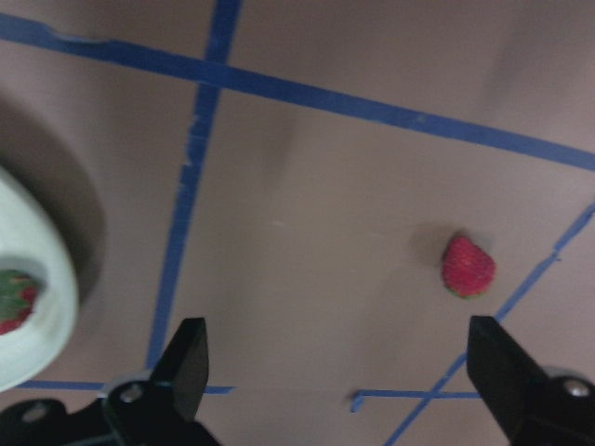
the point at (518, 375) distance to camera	10.9 centimeters
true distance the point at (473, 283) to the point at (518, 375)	14.9 centimeters
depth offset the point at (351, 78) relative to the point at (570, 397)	9.6 centimeters
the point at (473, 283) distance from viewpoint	25.1 centimeters
